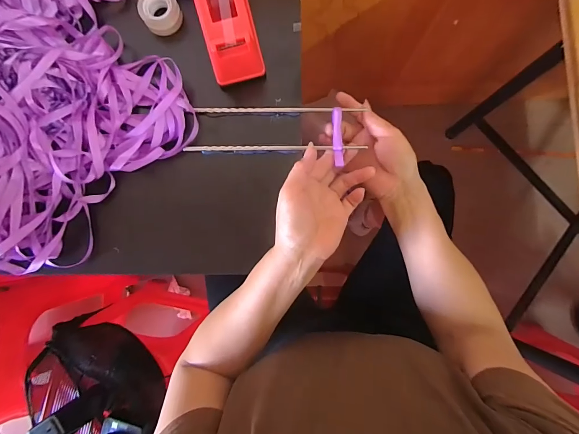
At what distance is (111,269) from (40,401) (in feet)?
1.771

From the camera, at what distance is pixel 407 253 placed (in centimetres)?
42.1

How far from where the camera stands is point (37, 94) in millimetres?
355

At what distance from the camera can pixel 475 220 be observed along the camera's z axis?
145.5 cm

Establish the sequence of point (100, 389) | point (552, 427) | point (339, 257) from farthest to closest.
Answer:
point (339, 257), point (100, 389), point (552, 427)

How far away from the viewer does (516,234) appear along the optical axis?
1287mm

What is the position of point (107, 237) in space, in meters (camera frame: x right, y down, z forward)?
(-0.227, 0.025, 0.400)

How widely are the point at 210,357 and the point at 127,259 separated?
15.6 centimetres

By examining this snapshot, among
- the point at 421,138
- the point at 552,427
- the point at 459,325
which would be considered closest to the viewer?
the point at 552,427

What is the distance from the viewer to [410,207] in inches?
15.76

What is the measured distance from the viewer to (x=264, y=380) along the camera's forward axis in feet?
1.068

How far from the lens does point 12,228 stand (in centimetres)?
36.1

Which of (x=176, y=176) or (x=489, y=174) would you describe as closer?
(x=176, y=176)

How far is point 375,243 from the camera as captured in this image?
0.684 m

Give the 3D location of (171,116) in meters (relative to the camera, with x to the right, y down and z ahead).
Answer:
(-0.140, -0.120, 0.383)

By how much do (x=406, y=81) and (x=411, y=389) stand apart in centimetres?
96.5

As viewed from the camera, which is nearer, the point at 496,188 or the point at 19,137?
the point at 19,137

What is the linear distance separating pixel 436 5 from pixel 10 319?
116.5 cm

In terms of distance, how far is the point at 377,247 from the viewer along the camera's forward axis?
683 millimetres

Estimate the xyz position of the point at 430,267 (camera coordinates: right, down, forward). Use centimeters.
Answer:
(17.6, 6.3, 40.1)

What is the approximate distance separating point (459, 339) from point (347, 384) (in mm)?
164

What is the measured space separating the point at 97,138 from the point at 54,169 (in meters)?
0.057

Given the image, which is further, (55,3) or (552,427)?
(55,3)
